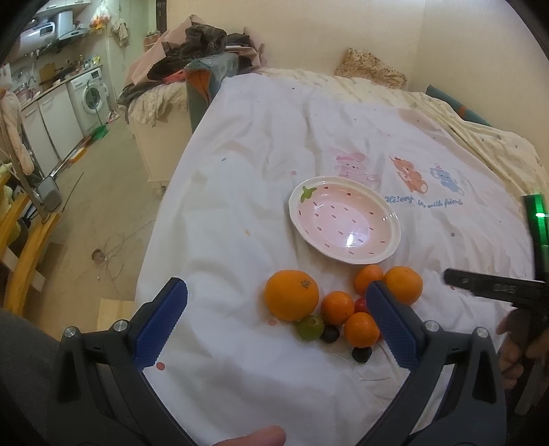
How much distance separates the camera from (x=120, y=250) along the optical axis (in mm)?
792

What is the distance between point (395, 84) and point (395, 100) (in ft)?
2.20

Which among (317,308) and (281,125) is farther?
(281,125)

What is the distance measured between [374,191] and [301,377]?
343 mm

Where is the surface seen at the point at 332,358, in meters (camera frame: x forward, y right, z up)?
(0.197, 0.065, -0.157)

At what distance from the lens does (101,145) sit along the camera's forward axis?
143.5cm

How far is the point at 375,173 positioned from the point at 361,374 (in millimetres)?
413

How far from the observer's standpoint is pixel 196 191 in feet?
1.13

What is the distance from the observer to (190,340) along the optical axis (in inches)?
7.34

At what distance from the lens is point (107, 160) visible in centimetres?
126.6

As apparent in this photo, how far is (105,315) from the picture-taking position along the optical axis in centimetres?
43.0

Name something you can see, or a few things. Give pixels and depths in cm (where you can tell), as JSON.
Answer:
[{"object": "white cartoon-print sheet", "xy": [261, 192], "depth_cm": 35.4}, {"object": "washing machine", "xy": [91, 94]}, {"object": "floor", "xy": [103, 206], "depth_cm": 95.7}, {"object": "pink strawberry-pattern plate", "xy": [384, 256], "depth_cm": 28.0}]

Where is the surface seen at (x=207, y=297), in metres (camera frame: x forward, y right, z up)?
(0.222, -0.078, -0.088)

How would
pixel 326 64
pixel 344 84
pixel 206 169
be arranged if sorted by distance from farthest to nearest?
1. pixel 326 64
2. pixel 344 84
3. pixel 206 169

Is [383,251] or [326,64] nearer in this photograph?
[383,251]

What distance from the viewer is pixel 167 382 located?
0.15m

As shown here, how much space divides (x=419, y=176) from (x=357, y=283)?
15.48 inches

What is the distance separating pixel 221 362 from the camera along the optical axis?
0.17 metres
